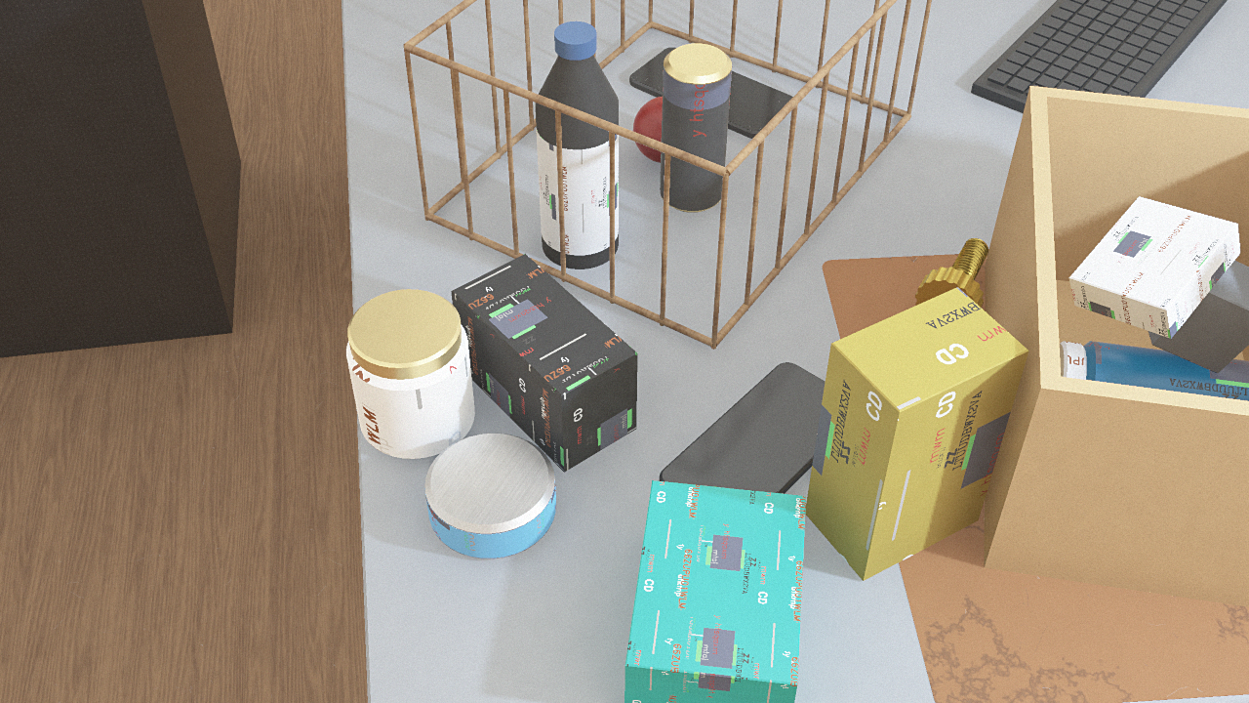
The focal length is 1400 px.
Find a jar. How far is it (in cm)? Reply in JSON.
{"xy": [411, 373], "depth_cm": 90.6}
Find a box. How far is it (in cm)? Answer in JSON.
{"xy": [910, 430], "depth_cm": 80.2}
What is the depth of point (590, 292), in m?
1.084
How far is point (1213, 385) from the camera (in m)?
0.927
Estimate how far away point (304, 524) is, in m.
1.907
